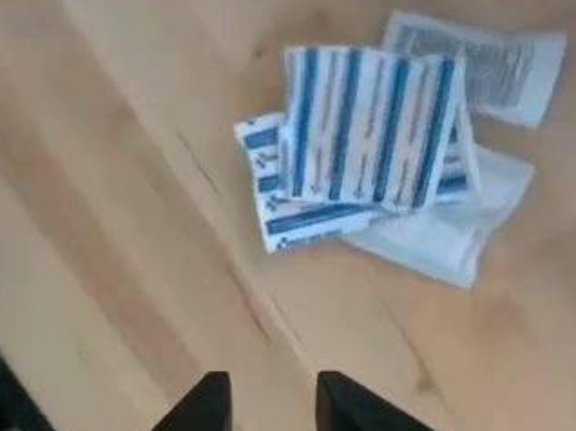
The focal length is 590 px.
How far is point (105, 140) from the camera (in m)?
0.267
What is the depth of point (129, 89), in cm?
25.8
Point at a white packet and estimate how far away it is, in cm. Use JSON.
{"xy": [513, 62], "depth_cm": 21.0}
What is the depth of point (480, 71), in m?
0.213
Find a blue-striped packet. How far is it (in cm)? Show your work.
Location: (372, 98)
Edges: (287, 120), (448, 137)
Size in pixels = √((448 - 287)² + (137 - 120)²) = 162 px
Physical size ≈ 6.0 cm
Depth = focal length · physical size / size in pixels = 590 · 6.0 / 162 = 21.9 cm
